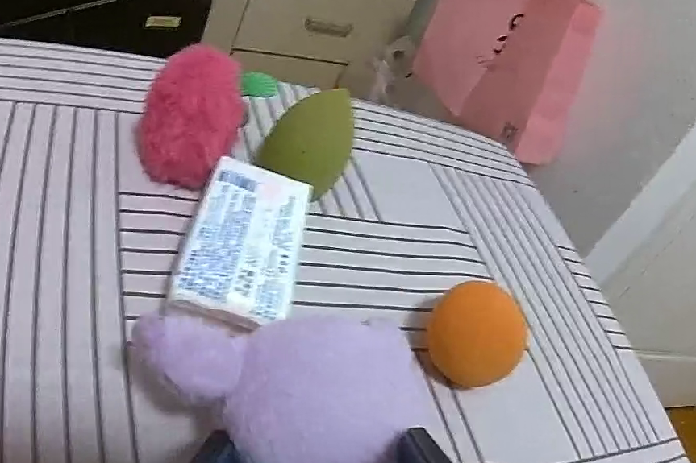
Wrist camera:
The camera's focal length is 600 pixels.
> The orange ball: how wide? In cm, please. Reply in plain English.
4.2 centimetres wide.
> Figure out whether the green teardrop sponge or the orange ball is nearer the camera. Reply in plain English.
Pretty sure it's the orange ball.
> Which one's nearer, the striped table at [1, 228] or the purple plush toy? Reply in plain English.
It looks like the purple plush toy is nearer.
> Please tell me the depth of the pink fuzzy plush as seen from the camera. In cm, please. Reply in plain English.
It's roughly 22.4 centimetres from the lens.
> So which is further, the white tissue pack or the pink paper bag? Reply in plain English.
Farther: the pink paper bag
